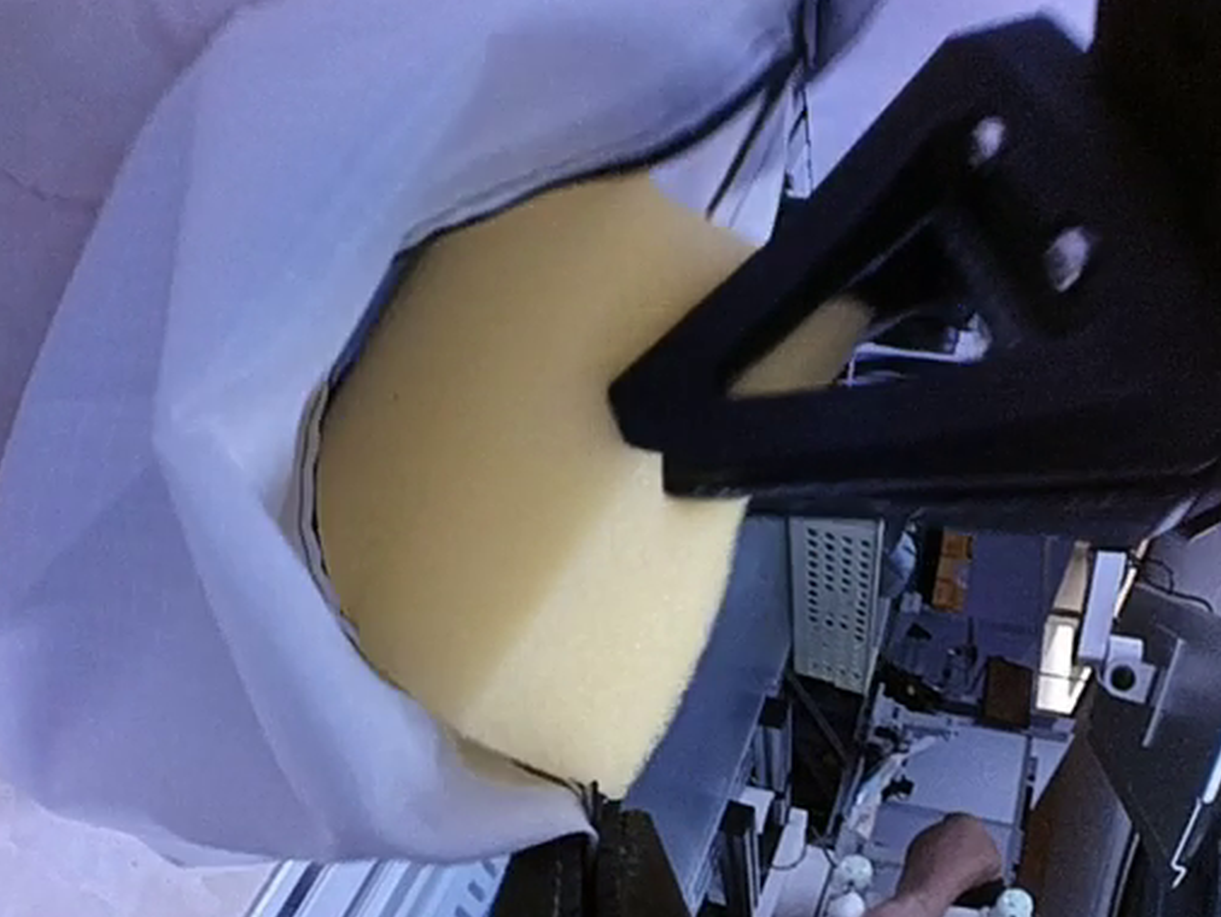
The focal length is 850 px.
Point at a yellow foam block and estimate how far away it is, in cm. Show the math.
Pixel: (520, 577)
Endpoints: (434, 712), (663, 198)
Size in the image = sqrt((663 - 434)^2 + (712 - 198)^2) = 563 px
Real size: about 7.0 cm
Depth = focal length * real size / size in the image = 850 * 7.0 / 563 = 10.6 cm
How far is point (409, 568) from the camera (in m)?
0.098
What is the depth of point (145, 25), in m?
0.130
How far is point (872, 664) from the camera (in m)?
0.816
